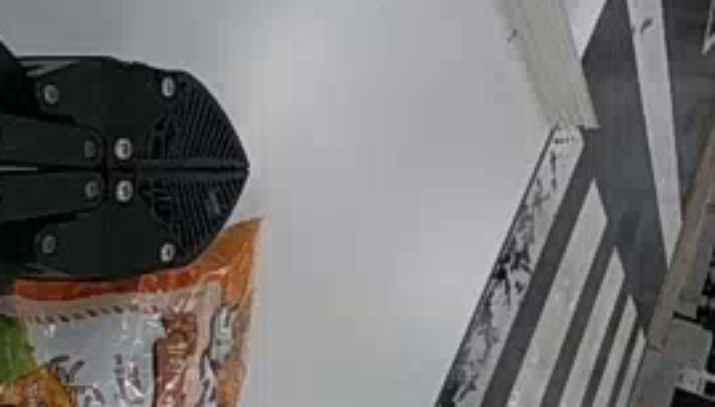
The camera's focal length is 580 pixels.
- Has the point at column 360, row 97 got more than 0.6 m of space between it and the camera?
= No
- Work out how far the point at column 639, row 291 is from the camera's viewpoint. In m, please. Digits only.
= 4.79
- what is distance between the point at column 208, row 57 and the point at column 639, row 291
In m, please. Digits only.
= 5.24
